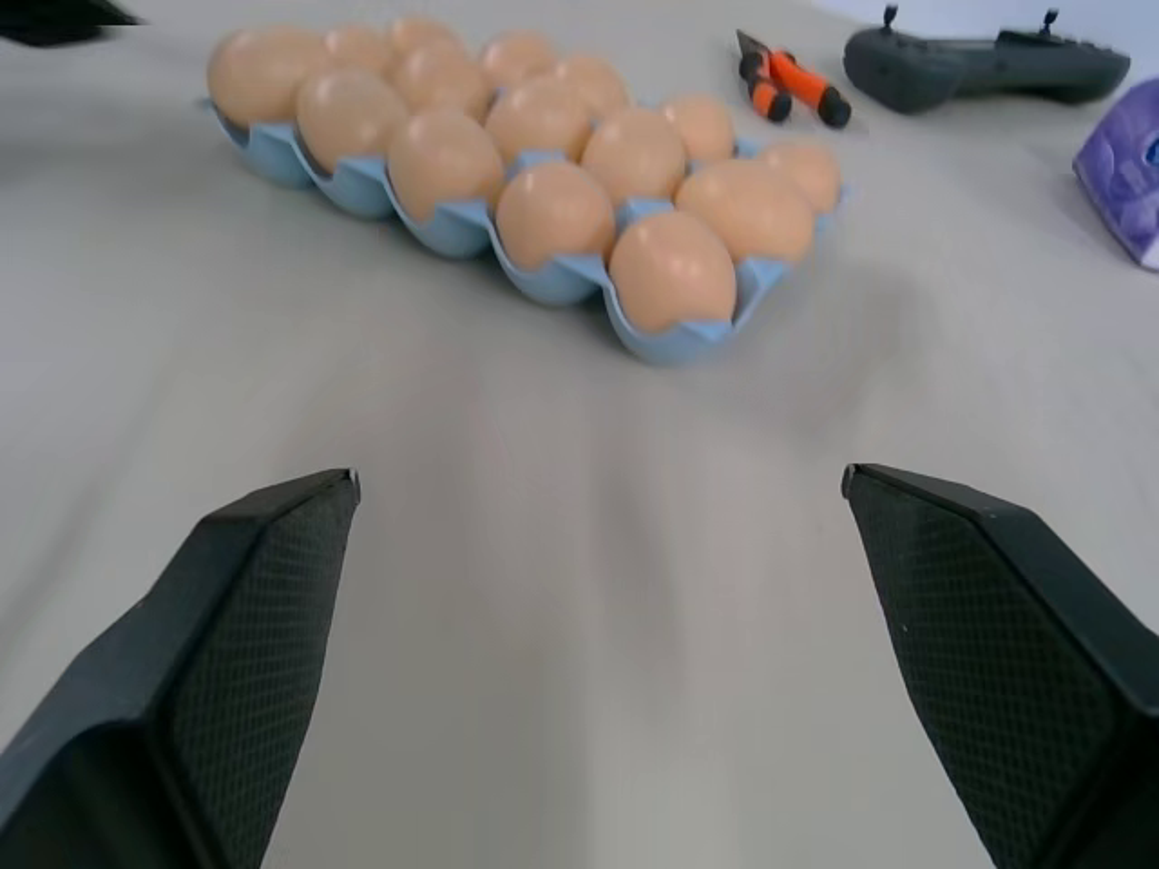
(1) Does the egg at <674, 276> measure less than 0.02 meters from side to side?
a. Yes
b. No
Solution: b
